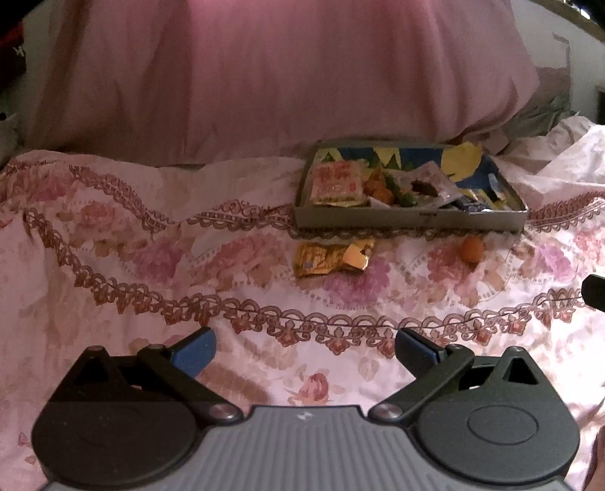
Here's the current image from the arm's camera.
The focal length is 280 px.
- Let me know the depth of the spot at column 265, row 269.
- 0.339 m
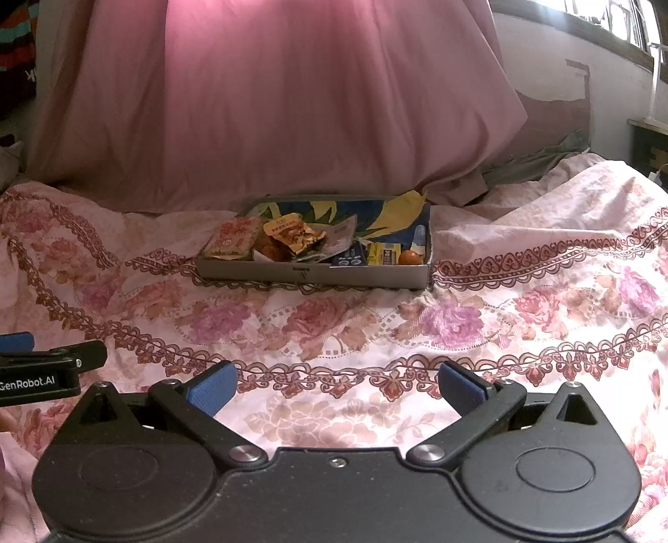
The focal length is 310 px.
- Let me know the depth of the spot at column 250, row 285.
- 0.439 m
